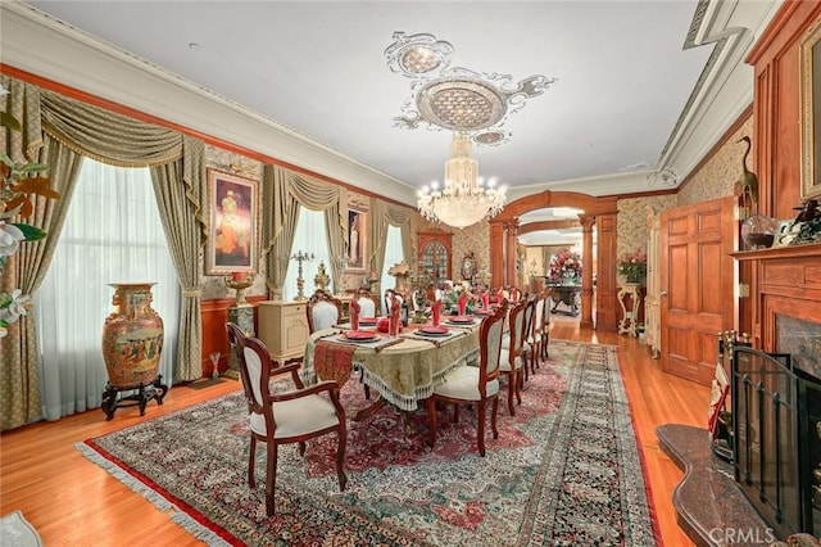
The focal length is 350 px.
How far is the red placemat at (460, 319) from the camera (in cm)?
355.9
